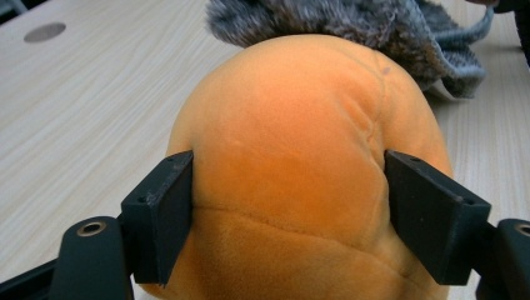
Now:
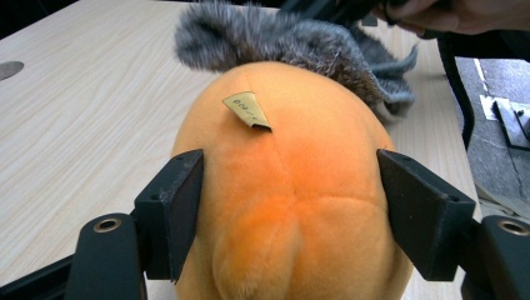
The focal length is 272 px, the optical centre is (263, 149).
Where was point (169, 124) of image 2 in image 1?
hidden
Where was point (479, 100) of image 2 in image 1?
out of view
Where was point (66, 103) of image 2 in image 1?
[104, 64]
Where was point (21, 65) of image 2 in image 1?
[63, 27]
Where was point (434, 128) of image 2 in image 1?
[505, 110]
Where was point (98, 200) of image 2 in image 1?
[131, 163]
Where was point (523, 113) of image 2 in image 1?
out of view
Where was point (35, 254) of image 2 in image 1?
[71, 210]
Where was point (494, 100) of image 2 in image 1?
out of view
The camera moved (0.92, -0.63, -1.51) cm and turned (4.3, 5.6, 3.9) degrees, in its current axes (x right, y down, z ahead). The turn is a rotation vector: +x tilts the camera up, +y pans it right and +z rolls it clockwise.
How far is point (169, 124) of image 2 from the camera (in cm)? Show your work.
In image 1: hidden, so can't triangulate
Depth ~ 25.3 cm
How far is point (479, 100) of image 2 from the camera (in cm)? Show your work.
In image 1: out of view, so can't triangulate
Depth ~ 120.3 cm
